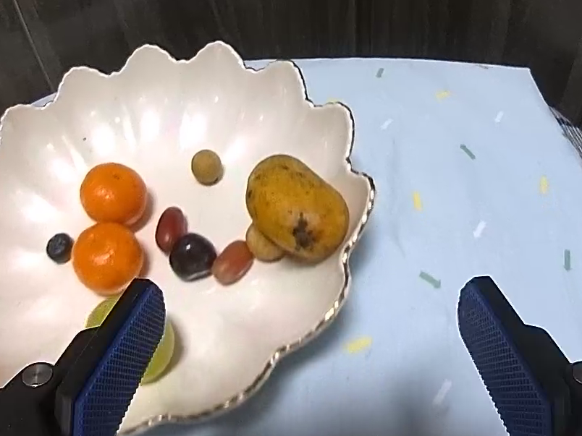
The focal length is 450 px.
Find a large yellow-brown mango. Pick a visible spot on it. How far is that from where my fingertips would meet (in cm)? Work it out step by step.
Where the fingertips would meet: pixel (313, 283), depth ~ 12.9 cm
Large yellow-brown mango: pixel (294, 206), depth ~ 22.3 cm
Ahead = object depth - fingertip depth = 22.3 - 12.9 = 9.4 cm
Right of the fingertips ~ -0.9 cm
Down from the fingertips ~ -1.4 cm
Distance = sqrt(ahead**2 + right**2 + down**2) = sqrt(9.4**2 + (-0.9)**2 + (-1.4)**2) = 9.5 cm
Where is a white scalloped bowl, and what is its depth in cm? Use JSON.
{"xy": [8, 311], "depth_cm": 22.6}
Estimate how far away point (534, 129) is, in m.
0.328
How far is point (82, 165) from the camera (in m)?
0.317
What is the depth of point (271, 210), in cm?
22.6
